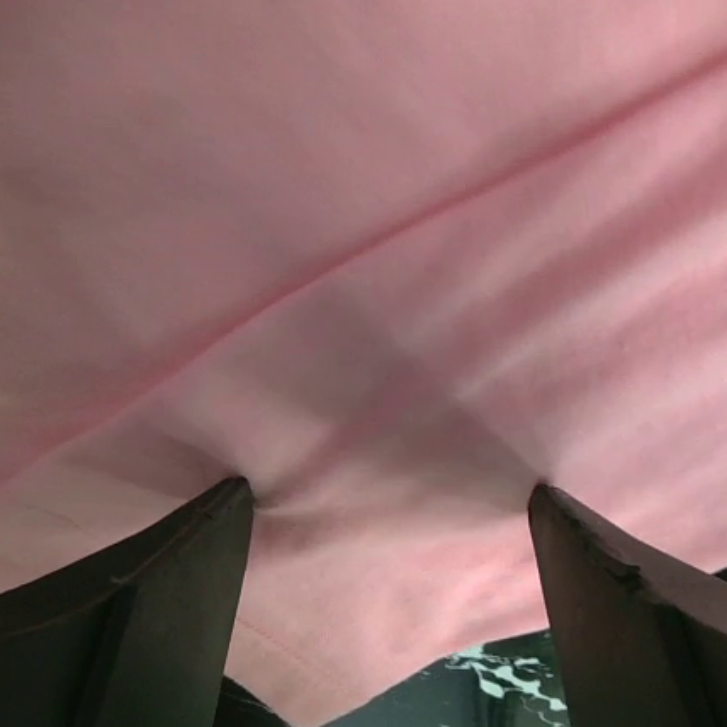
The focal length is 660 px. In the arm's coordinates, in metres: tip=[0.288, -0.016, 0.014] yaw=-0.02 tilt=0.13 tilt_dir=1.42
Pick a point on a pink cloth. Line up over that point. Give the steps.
Pink cloth: at (406, 262)
Where the gripper would land: (391, 499)
Offset right in the image ≈ 0.003 m
Offset up in the image ≈ 0.059 m
Image right, in the arm's axes = (cos(yaw), sin(yaw)) = (cos(-0.02), sin(-0.02)) = (1.000, -0.020)
Image up, in the arm's axes = (-sin(yaw), cos(yaw)) = (0.020, 1.000)
Move = offset right × image right + offset up × image up = 0.003 × (1.000, -0.020) + 0.059 × (0.020, 1.000) = (0.004, 0.059) m
New position = tip + move = (0.288, -0.016) + (0.004, 0.059) = (0.292, 0.043) m
Length of the move = √(0.004² + 0.059²) = 0.059 m
Lined up to begin with (within 0.02 m)? 0.059 ≥ 0.02, so no
